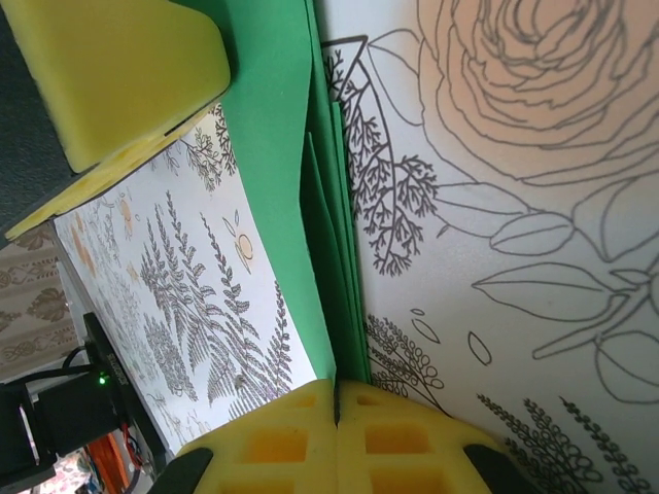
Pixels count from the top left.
Q: What is the separation between the fingertips and the paper at (168,254), in centimetres?
A: 11.2 centimetres
